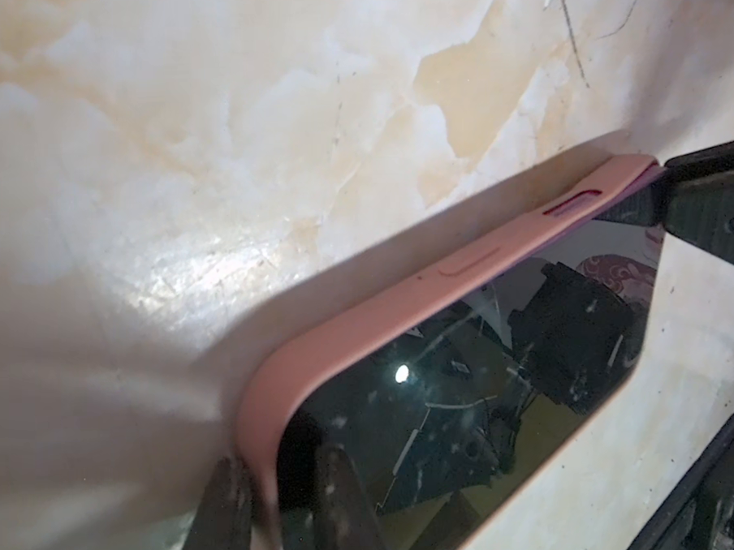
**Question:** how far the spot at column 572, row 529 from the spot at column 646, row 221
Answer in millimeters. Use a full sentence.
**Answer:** The Euclidean distance from the spot at column 572, row 529 to the spot at column 646, row 221 measures 122 mm.

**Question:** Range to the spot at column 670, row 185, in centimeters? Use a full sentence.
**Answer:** Looking through the camera, the spot at column 670, row 185 is about 17.4 cm away.

